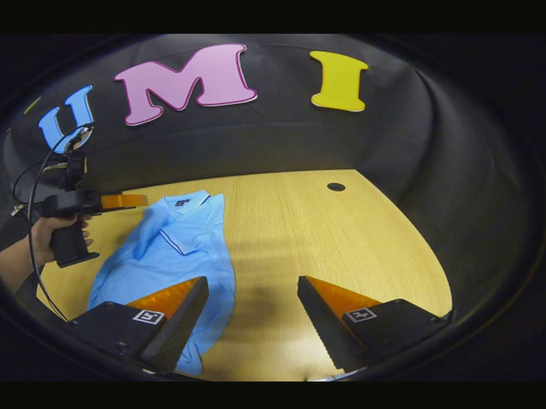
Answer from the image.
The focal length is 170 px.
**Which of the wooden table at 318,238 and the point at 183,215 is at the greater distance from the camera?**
The point at 183,215

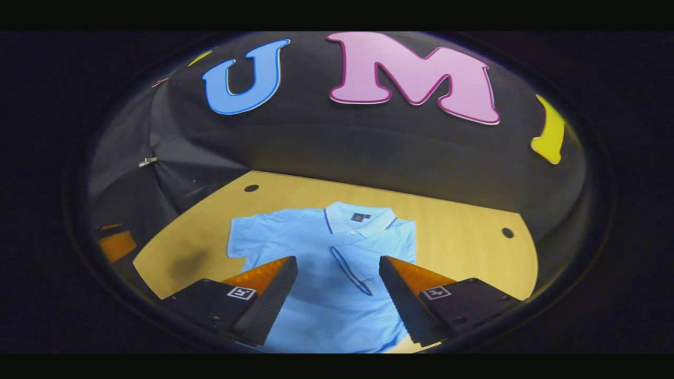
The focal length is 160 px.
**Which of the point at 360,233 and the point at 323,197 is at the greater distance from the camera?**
The point at 323,197

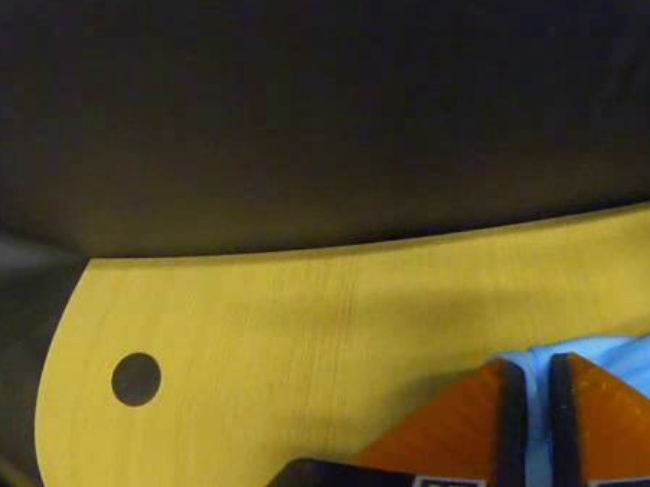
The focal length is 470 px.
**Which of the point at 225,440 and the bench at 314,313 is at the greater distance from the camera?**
The bench at 314,313

